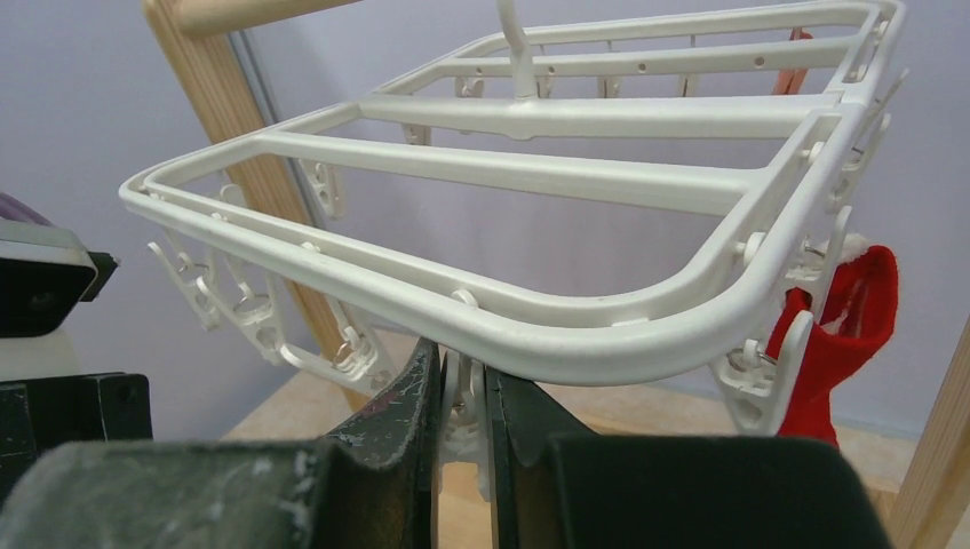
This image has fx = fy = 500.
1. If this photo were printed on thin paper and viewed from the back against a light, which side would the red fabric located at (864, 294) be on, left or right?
left
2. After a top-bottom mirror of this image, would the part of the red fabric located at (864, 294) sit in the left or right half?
right
